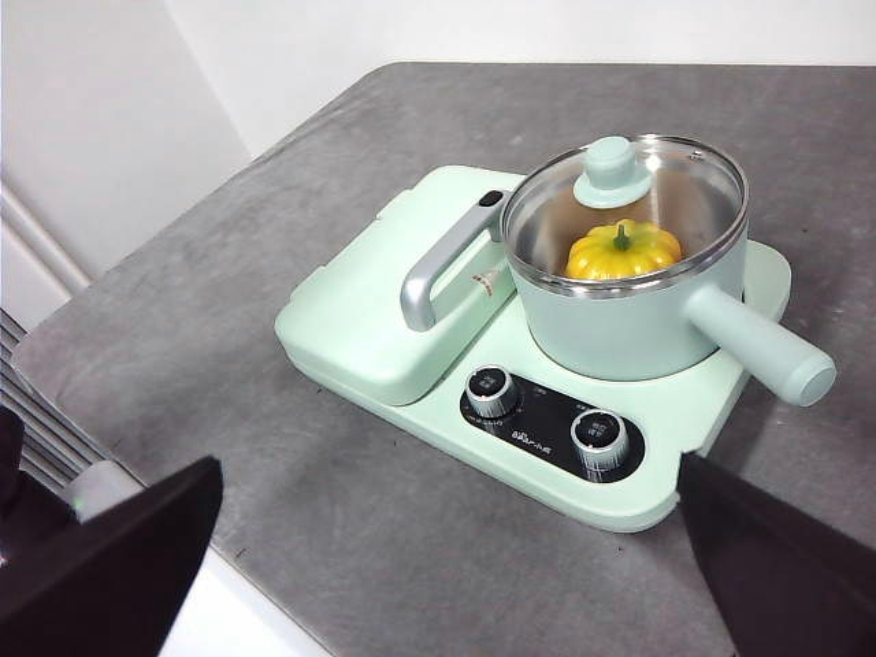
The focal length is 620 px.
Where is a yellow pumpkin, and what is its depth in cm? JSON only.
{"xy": [631, 247], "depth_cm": 42.8}
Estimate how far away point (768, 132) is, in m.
0.651
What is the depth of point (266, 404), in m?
0.589
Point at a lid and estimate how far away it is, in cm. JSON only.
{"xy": [676, 184], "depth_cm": 42.5}
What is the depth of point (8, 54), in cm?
122.1
